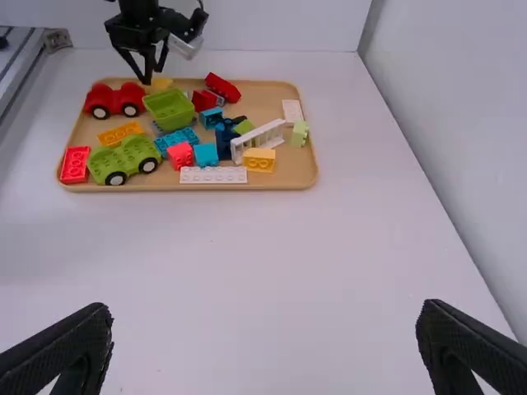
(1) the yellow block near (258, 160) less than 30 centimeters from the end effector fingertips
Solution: No
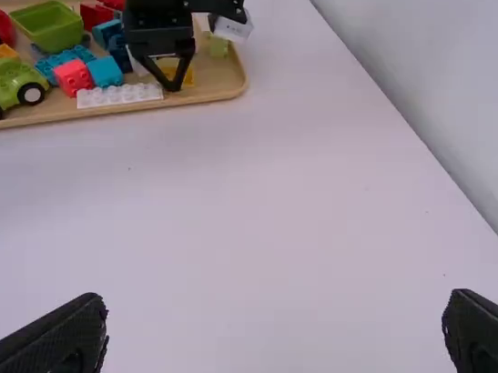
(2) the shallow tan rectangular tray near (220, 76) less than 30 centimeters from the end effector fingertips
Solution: No
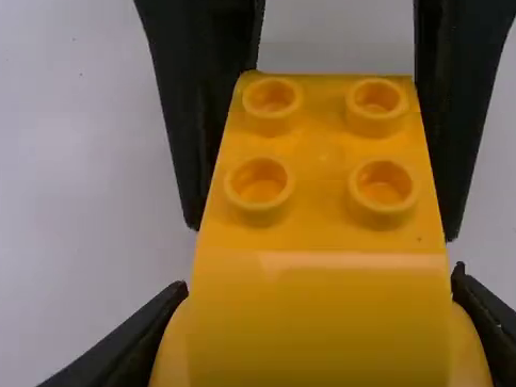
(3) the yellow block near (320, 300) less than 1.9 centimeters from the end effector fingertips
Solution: No
